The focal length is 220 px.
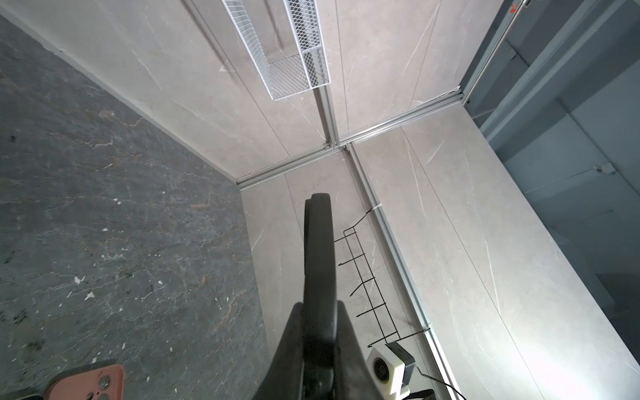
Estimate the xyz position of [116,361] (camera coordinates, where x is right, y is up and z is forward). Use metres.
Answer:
(-0.264, -0.208, 0.291)

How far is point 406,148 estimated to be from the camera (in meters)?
0.863

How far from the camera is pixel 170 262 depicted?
430 mm

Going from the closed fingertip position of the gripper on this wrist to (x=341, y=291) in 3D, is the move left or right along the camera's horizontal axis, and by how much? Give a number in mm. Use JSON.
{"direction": "right", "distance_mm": 72}

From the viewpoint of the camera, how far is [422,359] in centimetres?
64.1

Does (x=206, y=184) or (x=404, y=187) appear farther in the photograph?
(x=404, y=187)

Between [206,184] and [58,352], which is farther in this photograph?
[206,184]

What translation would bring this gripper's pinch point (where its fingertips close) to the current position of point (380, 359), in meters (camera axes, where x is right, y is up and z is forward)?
(0.069, -0.127, 0.158)

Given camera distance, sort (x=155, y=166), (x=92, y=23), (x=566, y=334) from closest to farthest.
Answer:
(x=92, y=23), (x=155, y=166), (x=566, y=334)

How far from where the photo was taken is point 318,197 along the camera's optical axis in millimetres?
101

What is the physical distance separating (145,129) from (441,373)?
3.064 feet

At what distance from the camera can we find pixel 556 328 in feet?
1.990

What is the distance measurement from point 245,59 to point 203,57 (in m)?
0.085

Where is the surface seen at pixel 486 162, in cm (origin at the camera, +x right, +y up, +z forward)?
(58.6, 9.6, 78.7)

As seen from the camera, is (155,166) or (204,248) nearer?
(155,166)

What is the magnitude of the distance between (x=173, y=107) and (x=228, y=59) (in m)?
0.182

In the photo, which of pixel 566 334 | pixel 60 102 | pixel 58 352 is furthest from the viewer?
pixel 566 334

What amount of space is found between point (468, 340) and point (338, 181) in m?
0.603

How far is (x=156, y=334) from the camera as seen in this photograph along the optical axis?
35.6 cm

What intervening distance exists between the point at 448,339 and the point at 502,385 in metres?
0.146

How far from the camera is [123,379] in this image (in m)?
0.285

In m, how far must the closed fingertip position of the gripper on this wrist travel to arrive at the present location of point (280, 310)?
0.761

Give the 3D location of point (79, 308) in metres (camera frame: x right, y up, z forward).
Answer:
(-0.293, -0.135, 0.274)

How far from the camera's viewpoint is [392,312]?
27.25 inches

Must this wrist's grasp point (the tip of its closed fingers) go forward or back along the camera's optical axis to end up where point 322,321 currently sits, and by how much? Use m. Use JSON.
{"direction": "back", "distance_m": 0.025}

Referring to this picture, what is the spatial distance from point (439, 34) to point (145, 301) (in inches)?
34.13

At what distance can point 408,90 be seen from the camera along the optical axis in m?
0.777
